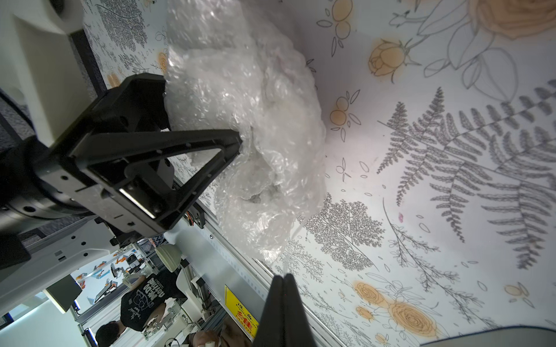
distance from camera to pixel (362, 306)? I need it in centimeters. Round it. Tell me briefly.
It's roughly 23 cm from the lens.
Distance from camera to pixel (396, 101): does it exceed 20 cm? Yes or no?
no
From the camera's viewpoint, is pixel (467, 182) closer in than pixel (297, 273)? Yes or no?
yes
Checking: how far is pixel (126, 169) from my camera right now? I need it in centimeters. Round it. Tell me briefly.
Roughly 10 cm from the viewpoint.
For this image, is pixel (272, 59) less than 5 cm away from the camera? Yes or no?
no
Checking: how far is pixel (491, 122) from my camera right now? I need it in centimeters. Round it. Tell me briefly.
Roughly 10 cm from the viewpoint.
